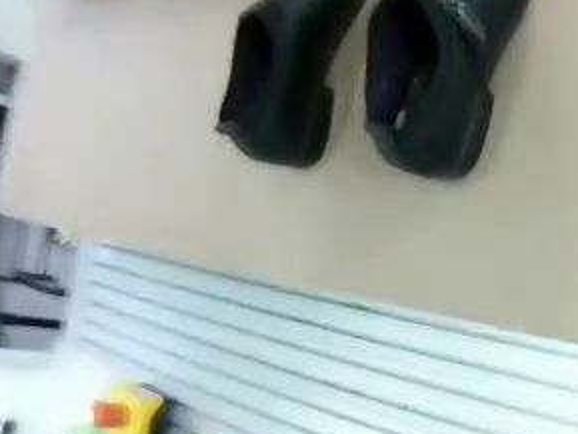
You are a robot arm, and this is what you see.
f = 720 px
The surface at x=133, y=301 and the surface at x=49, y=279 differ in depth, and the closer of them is the surface at x=133, y=301.
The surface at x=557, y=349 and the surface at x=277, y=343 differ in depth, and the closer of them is the surface at x=557, y=349.
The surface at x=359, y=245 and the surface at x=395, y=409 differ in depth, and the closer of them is the surface at x=359, y=245.
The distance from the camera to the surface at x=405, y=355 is seventy-two centimetres.
